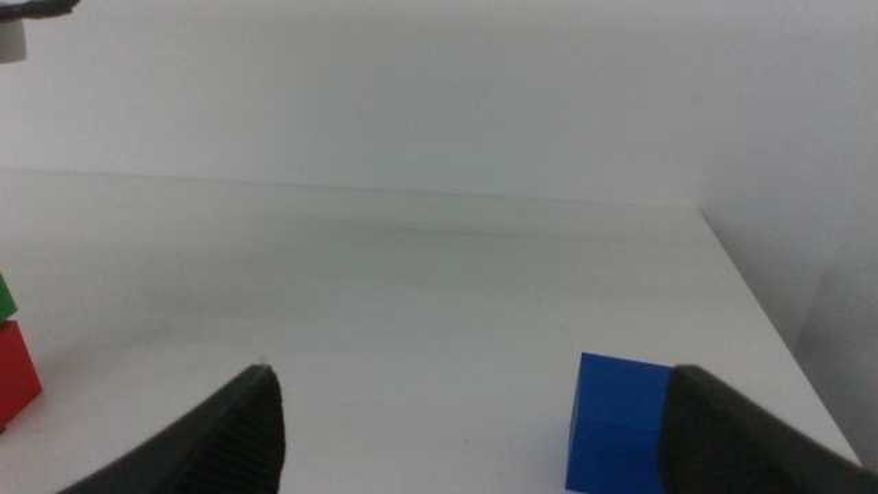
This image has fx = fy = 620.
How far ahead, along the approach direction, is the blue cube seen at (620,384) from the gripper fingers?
15.9cm
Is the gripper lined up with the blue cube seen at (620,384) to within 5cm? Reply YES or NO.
NO
